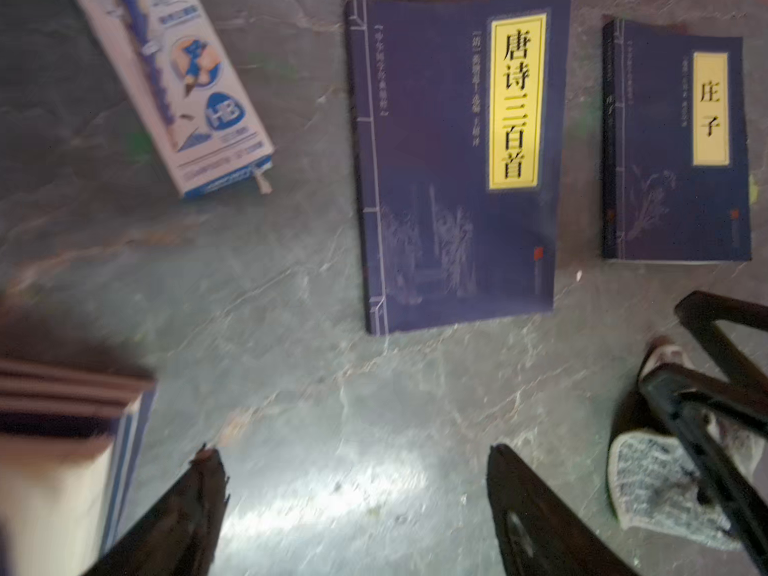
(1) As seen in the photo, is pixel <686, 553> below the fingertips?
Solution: yes
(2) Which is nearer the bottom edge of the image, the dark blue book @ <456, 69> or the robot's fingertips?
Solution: the robot's fingertips
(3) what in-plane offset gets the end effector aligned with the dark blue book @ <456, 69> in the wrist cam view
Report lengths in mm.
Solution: right 62 and up 98
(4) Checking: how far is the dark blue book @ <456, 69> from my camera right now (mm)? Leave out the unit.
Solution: 209
